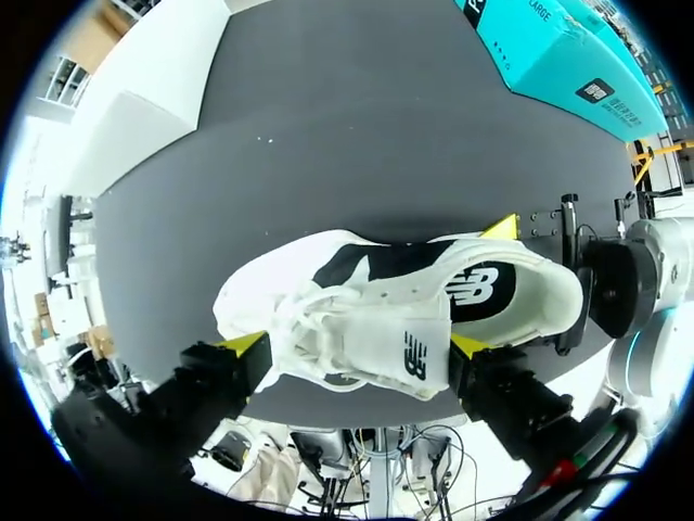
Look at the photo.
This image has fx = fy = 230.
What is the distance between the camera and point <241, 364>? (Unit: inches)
2.8 in.
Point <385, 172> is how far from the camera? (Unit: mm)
203 mm.
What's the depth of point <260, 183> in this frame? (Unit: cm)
21.4 cm.
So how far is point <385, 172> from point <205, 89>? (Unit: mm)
290 mm.
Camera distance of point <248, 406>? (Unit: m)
0.242 m.
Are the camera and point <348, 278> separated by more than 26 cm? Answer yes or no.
No.
